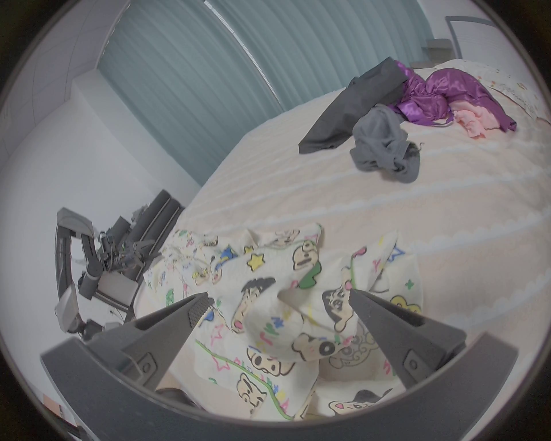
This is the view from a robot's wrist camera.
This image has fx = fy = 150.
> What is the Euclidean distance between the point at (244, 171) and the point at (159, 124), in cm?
197.8 cm.
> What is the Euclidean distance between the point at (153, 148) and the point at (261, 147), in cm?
198.3 cm.
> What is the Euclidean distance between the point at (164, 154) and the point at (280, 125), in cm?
194.4 cm.
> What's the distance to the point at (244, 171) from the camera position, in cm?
51.5 cm.
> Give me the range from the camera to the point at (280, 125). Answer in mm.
724 mm.
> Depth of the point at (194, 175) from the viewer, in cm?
211.4 cm.
